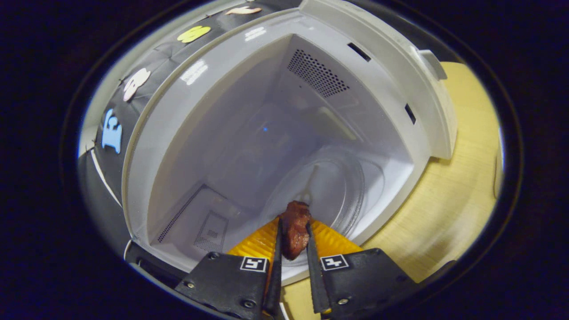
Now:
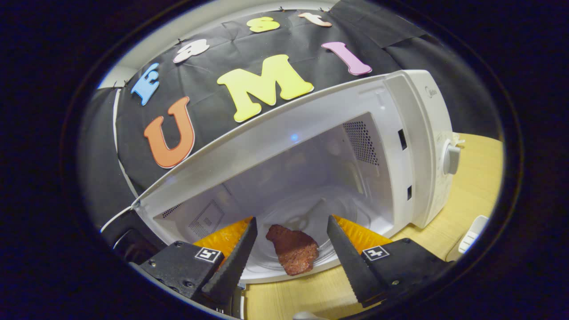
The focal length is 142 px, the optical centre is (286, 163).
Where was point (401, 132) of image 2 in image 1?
[352, 45]
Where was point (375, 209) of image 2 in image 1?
[380, 152]
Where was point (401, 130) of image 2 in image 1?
[351, 44]
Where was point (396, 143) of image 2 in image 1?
[354, 54]
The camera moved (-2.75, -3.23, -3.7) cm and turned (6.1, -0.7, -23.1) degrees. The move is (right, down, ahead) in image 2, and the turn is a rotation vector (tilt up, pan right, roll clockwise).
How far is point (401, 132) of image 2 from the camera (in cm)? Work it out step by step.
Same point in image 1: (352, 45)
Lens distortion: too large to triangulate
Depth ≈ 9.9 cm
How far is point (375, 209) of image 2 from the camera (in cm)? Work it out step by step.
Same point in image 1: (380, 152)
Lens distortion: too large to triangulate
Depth ≈ 17.2 cm
